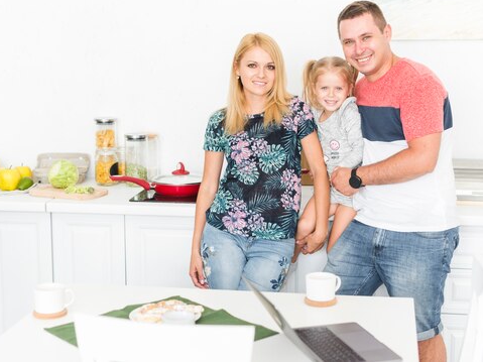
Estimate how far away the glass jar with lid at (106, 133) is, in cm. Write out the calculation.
Endpoints: (105, 117), (105, 148)
Physical span ≈ 13.4 cm
Apparent span = 148 − 117 = 31 px
Focal length ≈ 710 px
Distance = focal length × physical span ÷ apparent span = 710 × 13.4 ÷ 31 = 306.9 cm
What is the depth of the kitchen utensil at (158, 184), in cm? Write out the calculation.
Endpoints: (111, 180), (200, 180)
Physical span ≈ 35.0 cm
Apparent span = 200 − 111 = 89 px
Distance = focal length × physical span ÷ apparent span = 710 × 35.0 ÷ 89 = 279.2 cm
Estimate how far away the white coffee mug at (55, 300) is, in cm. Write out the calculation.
Endpoints: (32, 300), (74, 300)
Physical span ≈ 9.5 cm
Apparent span = 74 − 32 = 42 px
Distance = focal length × physical span ÷ apparent span = 710 × 9.5 ÷ 42 = 160.6 cm
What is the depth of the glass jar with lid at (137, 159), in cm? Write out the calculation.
Endpoints: (136, 134), (136, 177)
Physical span ≈ 19.0 cm
Apparent span = 177 − 134 = 43 px
Distance = focal length × physical span ÷ apparent span = 710 × 19.0 ÷ 43 = 313.7 cm
